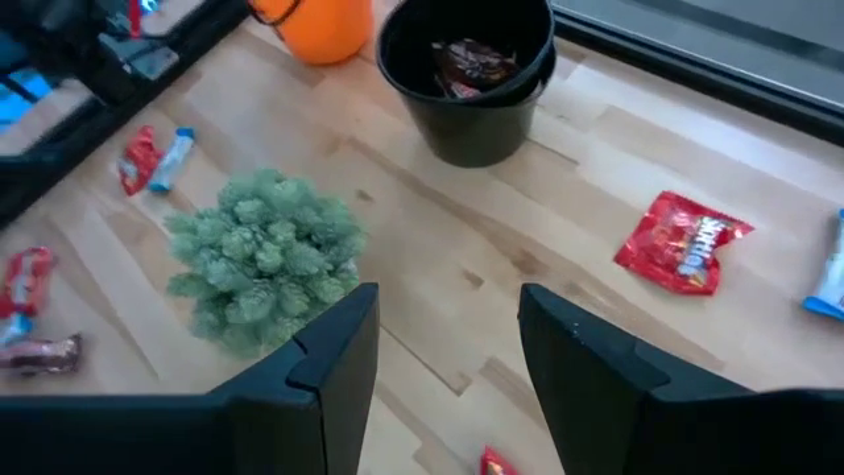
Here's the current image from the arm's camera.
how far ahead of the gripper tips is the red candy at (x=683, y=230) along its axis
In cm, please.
22.3 centimeters or so.
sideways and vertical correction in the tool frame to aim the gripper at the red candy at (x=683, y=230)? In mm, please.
The gripper should go 199 millimeters right and 60 millimeters down.
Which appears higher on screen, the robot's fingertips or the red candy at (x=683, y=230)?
The red candy at (x=683, y=230) is higher in the 2D image.
